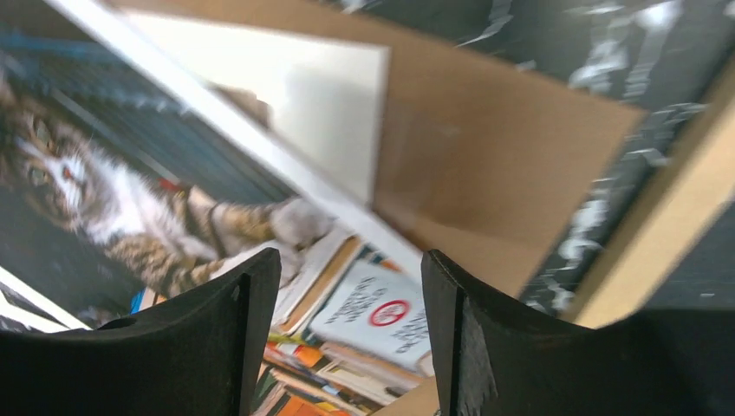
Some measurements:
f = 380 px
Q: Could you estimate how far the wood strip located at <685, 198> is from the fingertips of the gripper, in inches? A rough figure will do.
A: 5
